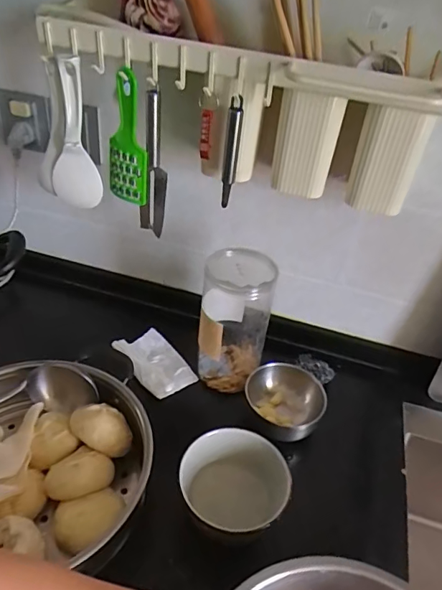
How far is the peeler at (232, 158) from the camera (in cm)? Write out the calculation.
Endpoints: (237, 95), (225, 208)
True size ~ 14.2 cm
Size in pixels = sqrt((237 - 225)**2 + (208 - 95)**2) = 114 px
Focal length ~ 460 px
Depth = focal length * true size / size in pixels = 460 * 14.2 / 114 = 57.3 cm
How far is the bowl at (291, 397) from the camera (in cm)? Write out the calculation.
Endpoints: (245, 398), (327, 398)
True size ~ 11.3 cm
Size in pixels = 327 - 245 = 82 px
Depth = focal length * true size / size in pixels = 460 * 11.3 / 82 = 63.4 cm
